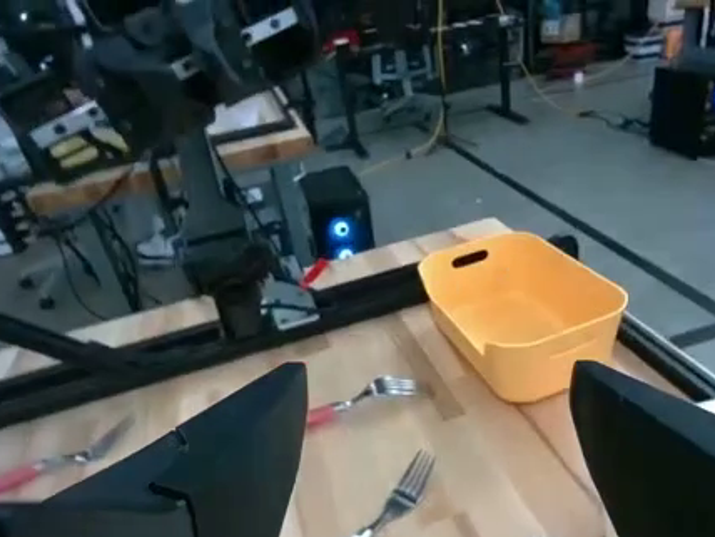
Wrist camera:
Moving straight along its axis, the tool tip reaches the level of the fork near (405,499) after 25 cm.
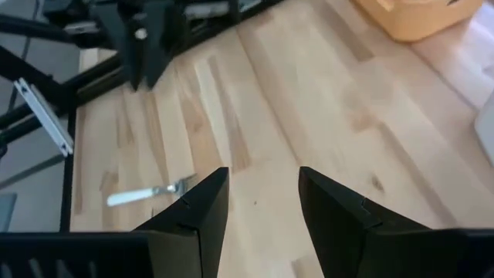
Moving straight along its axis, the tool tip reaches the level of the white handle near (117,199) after 23 cm.
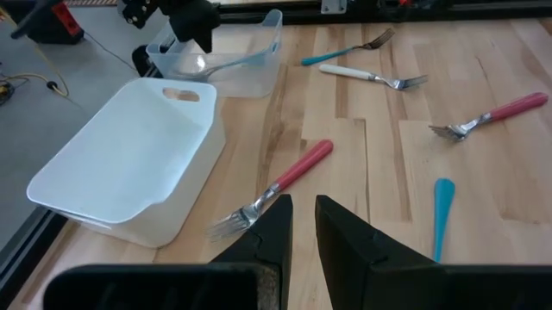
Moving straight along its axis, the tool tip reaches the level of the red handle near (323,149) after 24 cm.
